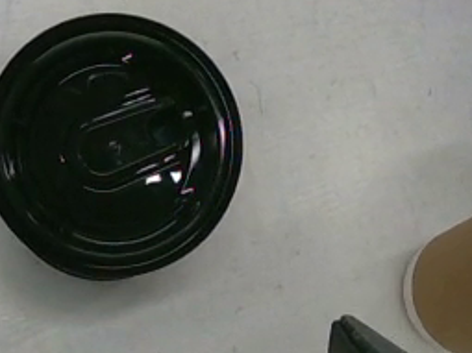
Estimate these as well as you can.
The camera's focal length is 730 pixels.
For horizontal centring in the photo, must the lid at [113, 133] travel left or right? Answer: right
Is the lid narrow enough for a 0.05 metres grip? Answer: no
